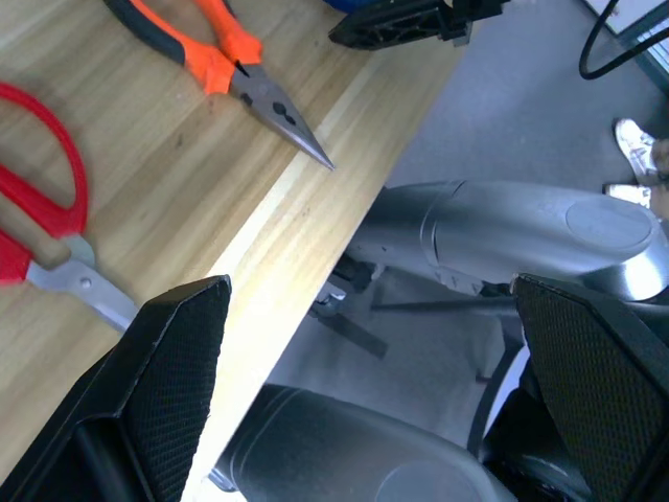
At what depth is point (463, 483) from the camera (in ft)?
0.68

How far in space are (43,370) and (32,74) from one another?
14.1 cm

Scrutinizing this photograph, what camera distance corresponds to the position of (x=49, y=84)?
0.20m

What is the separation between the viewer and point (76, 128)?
0.661 ft

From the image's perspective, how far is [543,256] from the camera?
0.951 feet

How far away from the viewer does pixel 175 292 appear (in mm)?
86

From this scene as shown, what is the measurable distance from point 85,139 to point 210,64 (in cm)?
7.4

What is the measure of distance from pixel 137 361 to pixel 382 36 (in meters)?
0.25

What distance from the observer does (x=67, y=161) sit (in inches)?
7.67

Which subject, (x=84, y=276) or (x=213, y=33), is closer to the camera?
(x=84, y=276)

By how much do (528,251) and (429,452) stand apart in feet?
0.53

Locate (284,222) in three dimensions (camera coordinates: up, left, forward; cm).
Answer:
(1.9, 2.7, 23.9)

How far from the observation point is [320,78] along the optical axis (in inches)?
10.52

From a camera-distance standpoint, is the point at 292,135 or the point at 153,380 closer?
the point at 153,380

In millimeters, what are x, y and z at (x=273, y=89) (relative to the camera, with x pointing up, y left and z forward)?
(91, 32, 227)

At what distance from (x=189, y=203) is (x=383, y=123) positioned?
14.1cm

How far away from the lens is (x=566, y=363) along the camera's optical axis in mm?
80

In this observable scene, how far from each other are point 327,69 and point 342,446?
0.24m

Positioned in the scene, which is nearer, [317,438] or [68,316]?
[68,316]

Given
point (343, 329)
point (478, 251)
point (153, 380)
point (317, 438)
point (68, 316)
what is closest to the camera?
point (153, 380)

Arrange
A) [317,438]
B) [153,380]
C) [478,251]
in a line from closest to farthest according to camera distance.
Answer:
[153,380]
[317,438]
[478,251]

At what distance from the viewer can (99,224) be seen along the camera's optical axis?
0.20 m

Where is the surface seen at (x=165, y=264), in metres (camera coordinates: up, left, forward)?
(-0.005, 0.083, 0.207)
